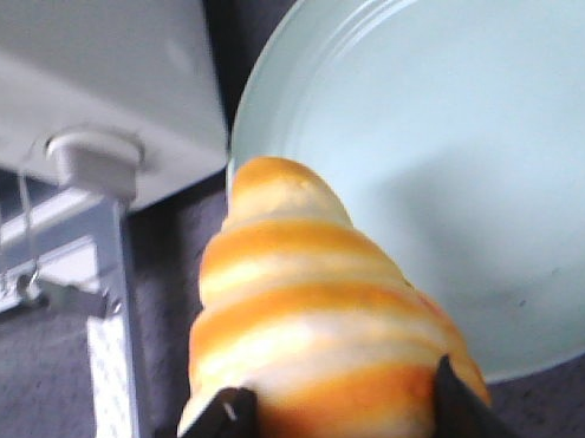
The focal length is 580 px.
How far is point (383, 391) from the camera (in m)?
0.109
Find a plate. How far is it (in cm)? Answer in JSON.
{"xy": [517, 146], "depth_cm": 22.4}
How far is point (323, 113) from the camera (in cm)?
27.0
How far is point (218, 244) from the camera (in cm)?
14.4
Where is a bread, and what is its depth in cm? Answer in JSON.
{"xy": [312, 321], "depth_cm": 12.1}
